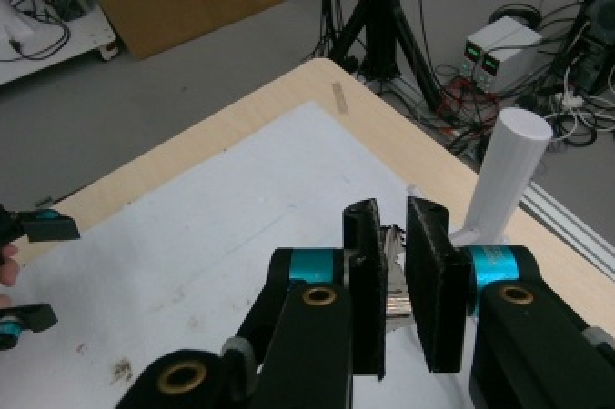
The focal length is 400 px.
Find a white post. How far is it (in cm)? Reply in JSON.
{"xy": [510, 171], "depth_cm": 15.5}
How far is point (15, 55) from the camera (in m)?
1.63
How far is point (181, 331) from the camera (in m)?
0.38
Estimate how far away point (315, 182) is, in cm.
45.8
